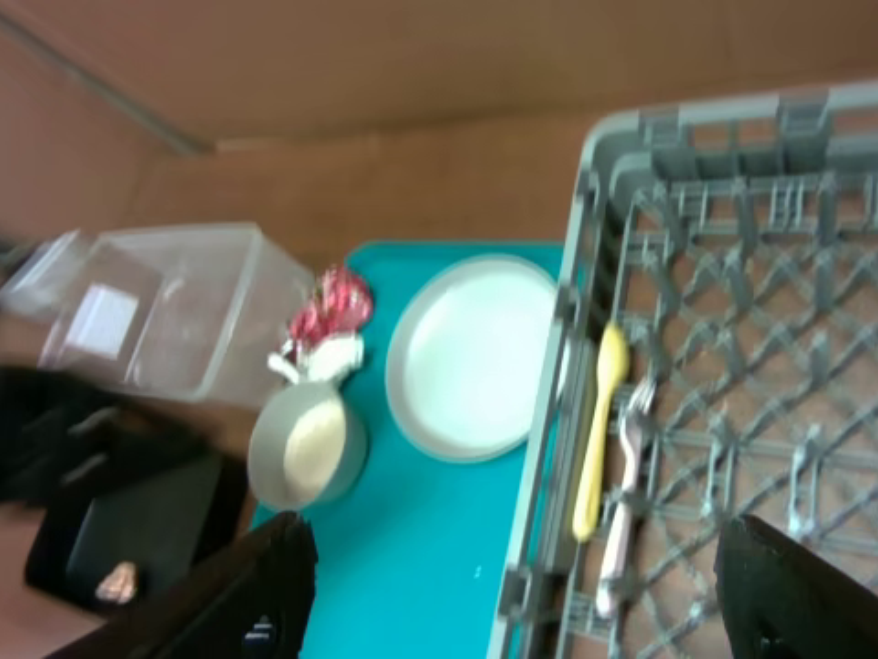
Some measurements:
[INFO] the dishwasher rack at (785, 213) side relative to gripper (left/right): right
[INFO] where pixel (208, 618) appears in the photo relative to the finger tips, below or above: below
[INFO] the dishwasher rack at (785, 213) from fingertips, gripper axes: 0.204 m to the right, then 0.037 m down, then 0.375 m forward
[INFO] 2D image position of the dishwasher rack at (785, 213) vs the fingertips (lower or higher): higher
